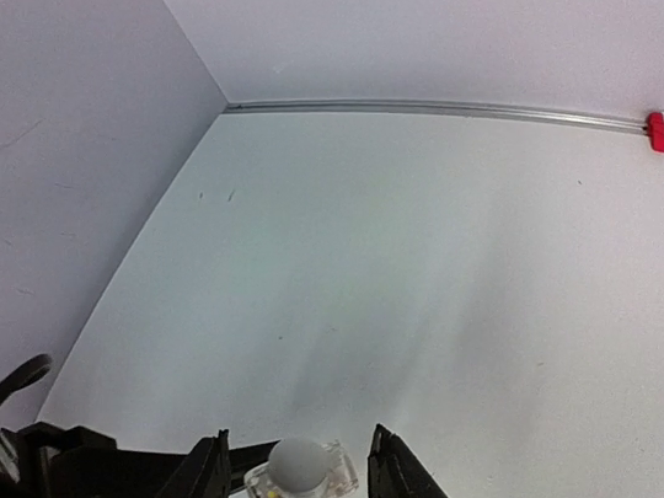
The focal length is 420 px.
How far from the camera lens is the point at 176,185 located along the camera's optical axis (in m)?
0.697

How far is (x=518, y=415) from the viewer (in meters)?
0.345

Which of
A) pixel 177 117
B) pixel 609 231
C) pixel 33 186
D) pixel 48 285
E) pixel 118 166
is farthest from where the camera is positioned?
pixel 177 117

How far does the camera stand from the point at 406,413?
0.380 metres

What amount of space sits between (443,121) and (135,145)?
1.649 feet

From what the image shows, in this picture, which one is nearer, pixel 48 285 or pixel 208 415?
pixel 208 415

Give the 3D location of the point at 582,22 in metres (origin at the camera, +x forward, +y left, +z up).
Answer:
(0.409, -0.314, 0.273)

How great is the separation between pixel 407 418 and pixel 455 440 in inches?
2.02

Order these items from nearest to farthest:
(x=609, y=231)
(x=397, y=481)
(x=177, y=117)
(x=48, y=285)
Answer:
(x=397, y=481) < (x=609, y=231) < (x=48, y=285) < (x=177, y=117)

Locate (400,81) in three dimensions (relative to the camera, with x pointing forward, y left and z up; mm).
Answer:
(621, -109, 259)

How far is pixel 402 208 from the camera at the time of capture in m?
0.515

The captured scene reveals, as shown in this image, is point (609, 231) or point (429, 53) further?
point (429, 53)

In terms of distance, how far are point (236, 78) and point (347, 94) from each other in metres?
0.224

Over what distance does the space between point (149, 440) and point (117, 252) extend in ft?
1.136

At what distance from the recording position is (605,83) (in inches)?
18.16

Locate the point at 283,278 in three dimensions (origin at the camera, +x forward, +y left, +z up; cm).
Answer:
(51.5, 5.9, -3.6)

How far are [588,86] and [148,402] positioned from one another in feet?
2.340

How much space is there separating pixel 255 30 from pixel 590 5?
1.662ft

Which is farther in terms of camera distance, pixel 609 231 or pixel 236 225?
pixel 236 225

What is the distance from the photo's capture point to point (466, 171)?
0.512 m

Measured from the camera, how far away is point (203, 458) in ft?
0.267

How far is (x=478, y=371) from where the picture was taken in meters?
0.380

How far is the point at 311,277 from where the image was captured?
50.2cm
